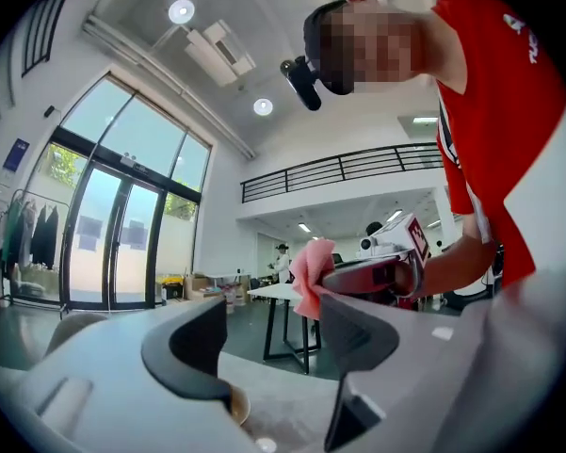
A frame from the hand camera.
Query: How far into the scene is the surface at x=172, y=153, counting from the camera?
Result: 2.74 metres
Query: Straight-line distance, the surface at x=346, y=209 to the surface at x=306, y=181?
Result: 1.63 metres
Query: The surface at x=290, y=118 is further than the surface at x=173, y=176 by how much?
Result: 1.90 metres
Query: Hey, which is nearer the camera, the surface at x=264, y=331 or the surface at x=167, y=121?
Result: the surface at x=264, y=331
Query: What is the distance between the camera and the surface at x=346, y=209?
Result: 4.39 metres
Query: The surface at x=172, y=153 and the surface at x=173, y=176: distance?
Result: 0.65 metres
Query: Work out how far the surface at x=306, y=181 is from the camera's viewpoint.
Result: 3.89 metres
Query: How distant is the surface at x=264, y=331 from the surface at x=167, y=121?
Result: 5.20 metres
